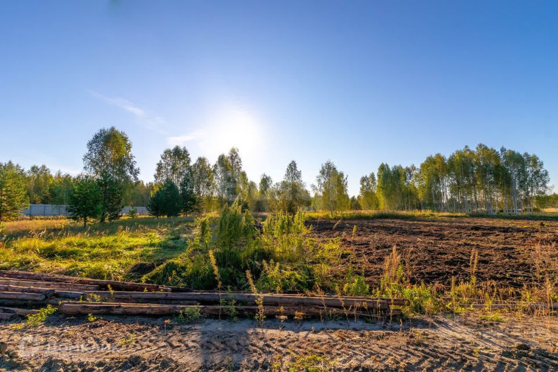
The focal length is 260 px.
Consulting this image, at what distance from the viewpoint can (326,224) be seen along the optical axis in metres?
23.5

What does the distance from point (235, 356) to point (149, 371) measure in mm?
898

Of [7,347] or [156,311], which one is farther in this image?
[156,311]

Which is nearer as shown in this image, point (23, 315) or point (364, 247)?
point (23, 315)

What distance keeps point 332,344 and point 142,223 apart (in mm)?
22406

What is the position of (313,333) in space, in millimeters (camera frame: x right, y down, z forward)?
(469, 2033, 3555)

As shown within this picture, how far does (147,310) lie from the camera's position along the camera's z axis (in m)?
4.17

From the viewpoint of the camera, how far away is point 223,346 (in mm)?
3186

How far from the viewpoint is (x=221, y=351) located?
307 centimetres

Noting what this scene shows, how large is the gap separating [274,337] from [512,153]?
172 feet

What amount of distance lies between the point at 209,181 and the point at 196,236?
34819 mm

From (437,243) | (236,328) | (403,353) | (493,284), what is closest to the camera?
(403,353)

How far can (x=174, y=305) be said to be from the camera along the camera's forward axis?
14.2 ft

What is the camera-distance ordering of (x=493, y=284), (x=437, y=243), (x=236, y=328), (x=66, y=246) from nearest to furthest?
(x=236, y=328), (x=493, y=284), (x=66, y=246), (x=437, y=243)

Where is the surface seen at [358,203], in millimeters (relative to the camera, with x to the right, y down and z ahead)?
(19905, 4448, 64625)

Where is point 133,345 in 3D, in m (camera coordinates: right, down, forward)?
(-1.82, 1.99, 3.22)

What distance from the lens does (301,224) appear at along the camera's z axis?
8.56 metres

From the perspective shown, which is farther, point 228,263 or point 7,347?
point 228,263

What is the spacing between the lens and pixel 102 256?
28.4 ft

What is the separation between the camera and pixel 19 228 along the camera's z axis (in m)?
17.9

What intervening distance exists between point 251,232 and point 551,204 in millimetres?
94138

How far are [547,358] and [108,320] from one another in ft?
19.0

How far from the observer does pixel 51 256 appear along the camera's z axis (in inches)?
341
